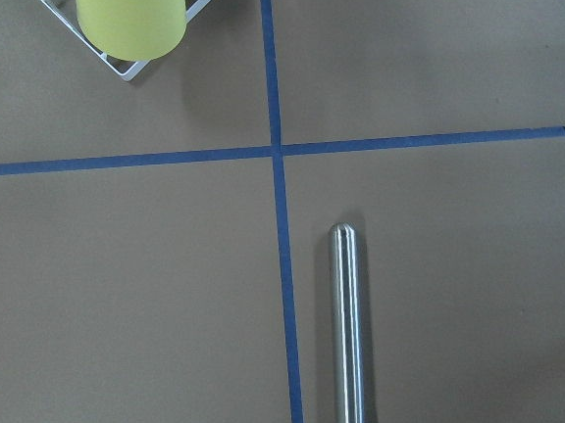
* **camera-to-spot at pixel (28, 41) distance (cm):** 41.1
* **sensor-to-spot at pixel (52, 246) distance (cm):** 39.9
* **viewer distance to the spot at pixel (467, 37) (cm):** 42.1
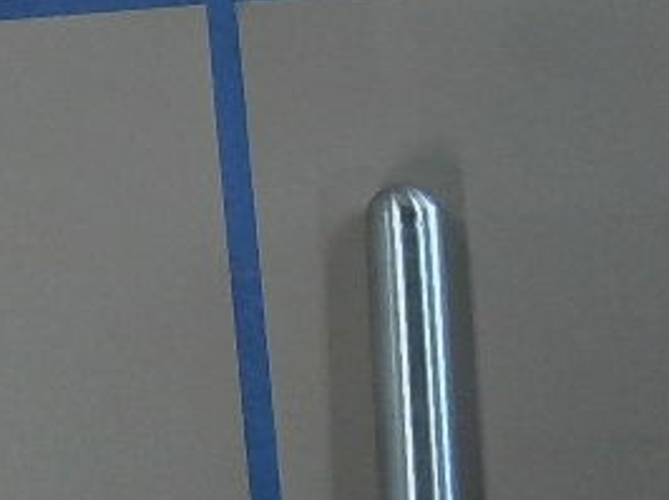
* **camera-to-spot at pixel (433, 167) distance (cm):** 38.8
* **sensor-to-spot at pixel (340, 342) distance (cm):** 38.5
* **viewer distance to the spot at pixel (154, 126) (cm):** 37.3
